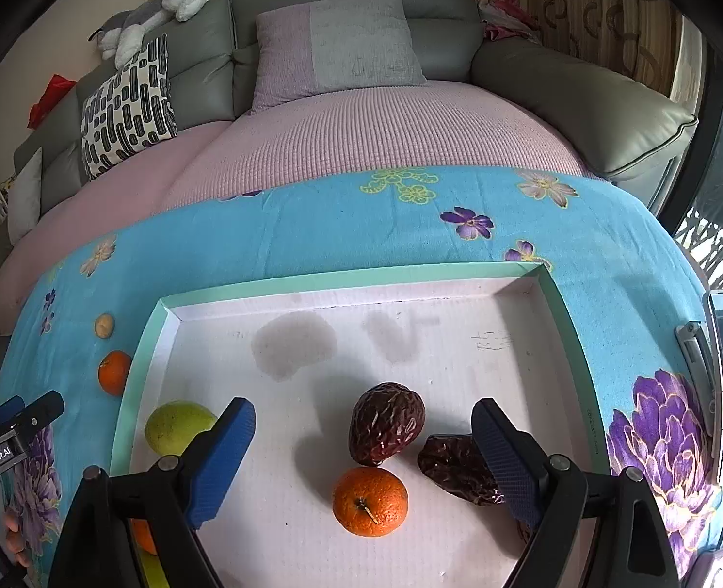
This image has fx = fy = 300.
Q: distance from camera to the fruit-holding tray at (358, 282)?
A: approx. 19.3 centimetres
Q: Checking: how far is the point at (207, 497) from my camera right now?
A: approx. 6.0 centimetres
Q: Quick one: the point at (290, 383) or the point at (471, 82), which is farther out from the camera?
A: the point at (471, 82)
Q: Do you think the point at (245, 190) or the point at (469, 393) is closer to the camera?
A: the point at (469, 393)
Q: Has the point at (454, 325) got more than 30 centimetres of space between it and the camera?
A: no
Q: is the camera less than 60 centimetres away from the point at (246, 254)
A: yes
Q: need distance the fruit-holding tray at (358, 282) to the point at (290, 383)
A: approx. 7.8 centimetres
